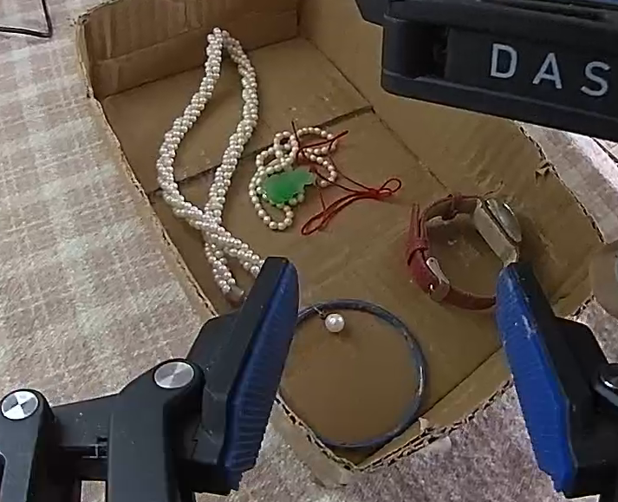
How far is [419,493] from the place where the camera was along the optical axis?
0.22m

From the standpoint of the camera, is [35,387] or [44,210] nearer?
[35,387]

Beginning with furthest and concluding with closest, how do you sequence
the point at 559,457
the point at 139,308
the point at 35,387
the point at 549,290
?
the point at 549,290
the point at 139,308
the point at 35,387
the point at 559,457

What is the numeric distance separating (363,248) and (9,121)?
0.22m

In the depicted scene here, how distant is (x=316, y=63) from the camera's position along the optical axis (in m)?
0.34

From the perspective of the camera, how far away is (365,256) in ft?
0.88

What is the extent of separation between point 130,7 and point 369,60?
149 mm

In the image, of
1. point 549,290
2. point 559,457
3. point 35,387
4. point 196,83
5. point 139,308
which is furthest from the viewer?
point 196,83

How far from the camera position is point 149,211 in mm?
203

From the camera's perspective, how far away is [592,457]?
0.07 m

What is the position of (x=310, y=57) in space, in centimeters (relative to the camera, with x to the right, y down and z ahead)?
(-0.1, -12.7, 33.9)

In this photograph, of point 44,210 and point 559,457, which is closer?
point 559,457

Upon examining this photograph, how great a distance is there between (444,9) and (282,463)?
19.7 centimetres

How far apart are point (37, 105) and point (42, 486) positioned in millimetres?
286

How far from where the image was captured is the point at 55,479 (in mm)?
73

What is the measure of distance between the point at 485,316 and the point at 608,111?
0.673 ft

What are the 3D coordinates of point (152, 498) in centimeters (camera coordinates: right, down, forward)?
(-2.1, 3.3, 6.2)

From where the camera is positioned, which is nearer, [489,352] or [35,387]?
[35,387]

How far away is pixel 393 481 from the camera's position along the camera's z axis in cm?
22.0

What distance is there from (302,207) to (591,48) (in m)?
0.22

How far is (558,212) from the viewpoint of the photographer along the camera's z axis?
9.65 inches

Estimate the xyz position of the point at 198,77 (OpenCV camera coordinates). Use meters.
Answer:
(-0.071, -0.104, 0.315)

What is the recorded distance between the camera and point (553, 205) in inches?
9.74
